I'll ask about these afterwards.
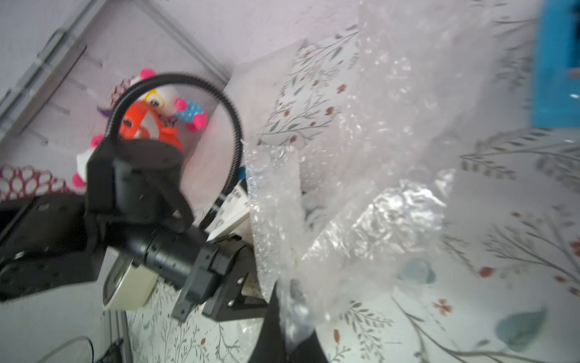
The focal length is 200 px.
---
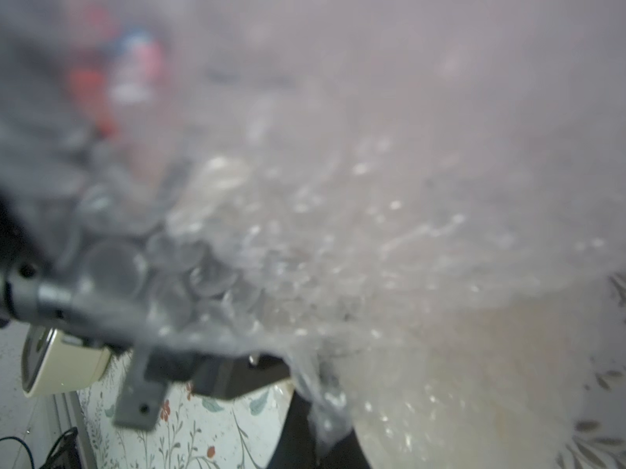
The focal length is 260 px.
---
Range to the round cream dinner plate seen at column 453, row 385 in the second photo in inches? 5.2 inches
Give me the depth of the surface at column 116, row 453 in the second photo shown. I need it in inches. 12.3 inches
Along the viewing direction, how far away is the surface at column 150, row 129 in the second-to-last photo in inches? 21.4 inches
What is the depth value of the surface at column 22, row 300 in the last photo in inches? 3.8 inches
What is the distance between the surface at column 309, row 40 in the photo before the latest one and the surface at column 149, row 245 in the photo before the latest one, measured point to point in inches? 19.1 inches
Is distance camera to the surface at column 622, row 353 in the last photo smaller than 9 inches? yes
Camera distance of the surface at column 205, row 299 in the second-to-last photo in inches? 6.9 inches
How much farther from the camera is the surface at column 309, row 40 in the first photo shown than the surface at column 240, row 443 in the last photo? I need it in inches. 10.3 inches
